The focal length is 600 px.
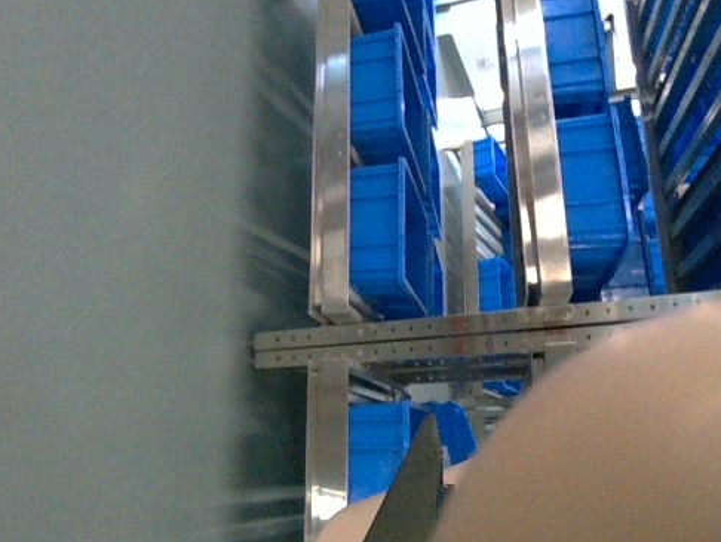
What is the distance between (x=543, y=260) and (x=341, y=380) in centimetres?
55.9

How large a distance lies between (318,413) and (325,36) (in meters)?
1.062

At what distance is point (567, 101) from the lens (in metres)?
1.490

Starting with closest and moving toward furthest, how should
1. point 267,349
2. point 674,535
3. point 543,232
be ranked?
1. point 674,535
2. point 543,232
3. point 267,349

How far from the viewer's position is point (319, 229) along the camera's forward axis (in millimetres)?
1590

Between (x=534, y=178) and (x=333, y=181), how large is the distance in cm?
53.5

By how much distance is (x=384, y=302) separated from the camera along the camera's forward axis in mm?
1687

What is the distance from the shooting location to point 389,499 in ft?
0.281

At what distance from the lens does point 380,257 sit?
5.075ft

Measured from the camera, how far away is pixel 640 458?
0.053m

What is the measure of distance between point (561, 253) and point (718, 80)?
2.632 ft

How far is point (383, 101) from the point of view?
5.560ft

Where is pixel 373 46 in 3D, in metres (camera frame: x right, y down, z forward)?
(0.040, -0.658, 1.768)

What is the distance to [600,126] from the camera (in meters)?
1.409

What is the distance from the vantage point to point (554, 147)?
4.633ft

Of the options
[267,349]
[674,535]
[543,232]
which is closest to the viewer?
[674,535]

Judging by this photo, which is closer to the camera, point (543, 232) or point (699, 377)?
point (699, 377)

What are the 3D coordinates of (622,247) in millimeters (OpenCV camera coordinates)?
(605, -55, 1331)

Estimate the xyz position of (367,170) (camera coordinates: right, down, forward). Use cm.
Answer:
(2.1, -27.4, 163.8)

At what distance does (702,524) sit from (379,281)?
4.918 ft

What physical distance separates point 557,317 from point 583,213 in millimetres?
259

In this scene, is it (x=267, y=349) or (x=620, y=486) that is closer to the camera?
(x=620, y=486)

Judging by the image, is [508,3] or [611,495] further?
[508,3]
